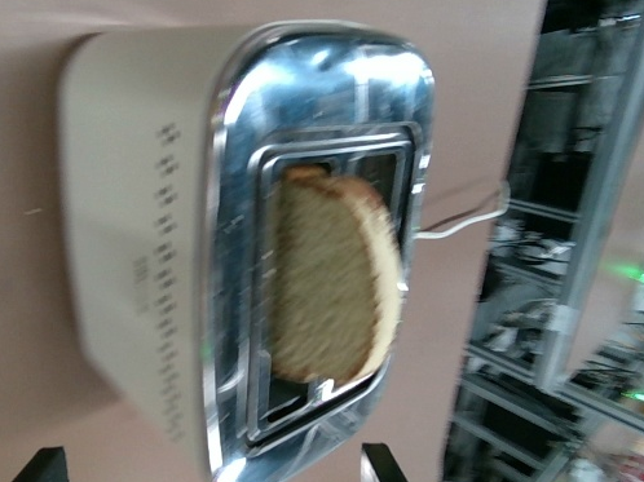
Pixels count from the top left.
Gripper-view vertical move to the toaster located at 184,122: Up.
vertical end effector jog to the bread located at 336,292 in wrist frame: Up 43 millimeters.
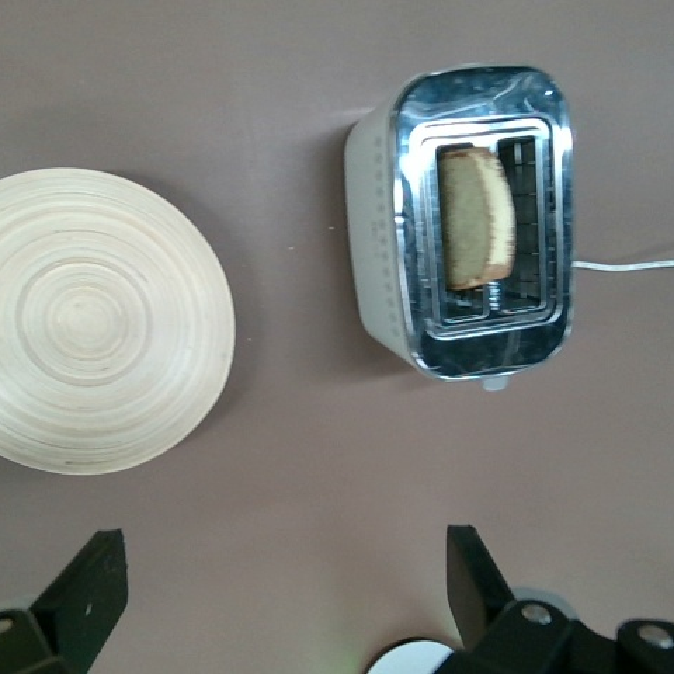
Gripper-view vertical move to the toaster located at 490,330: Up.
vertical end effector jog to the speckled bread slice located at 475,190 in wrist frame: Up 141 millimeters.
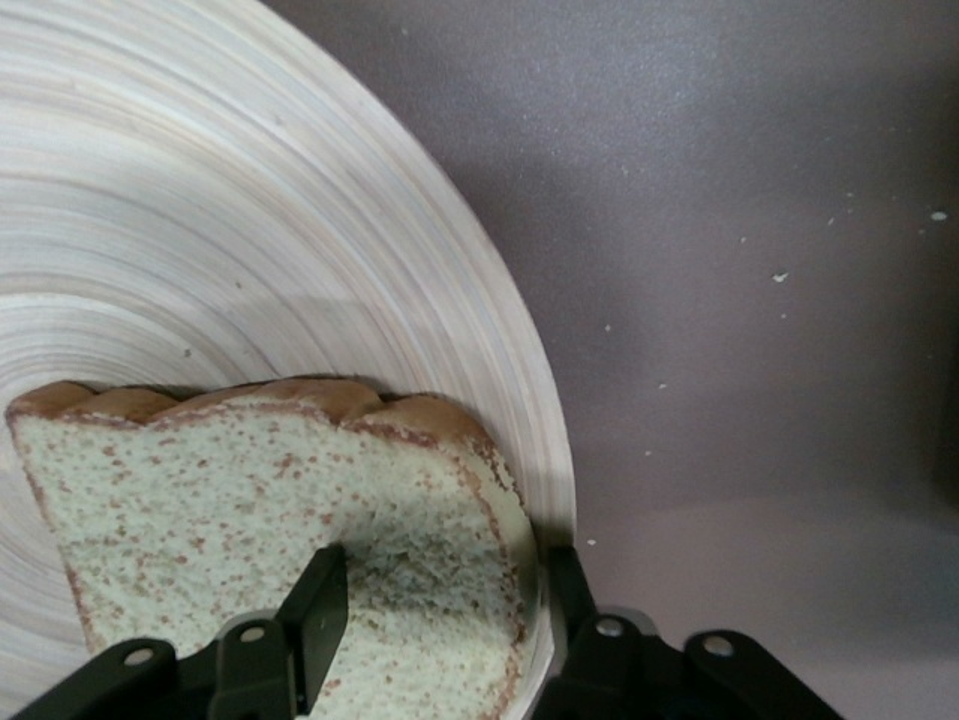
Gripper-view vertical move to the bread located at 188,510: Up.
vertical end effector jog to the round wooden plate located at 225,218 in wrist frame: Up 98 millimeters.
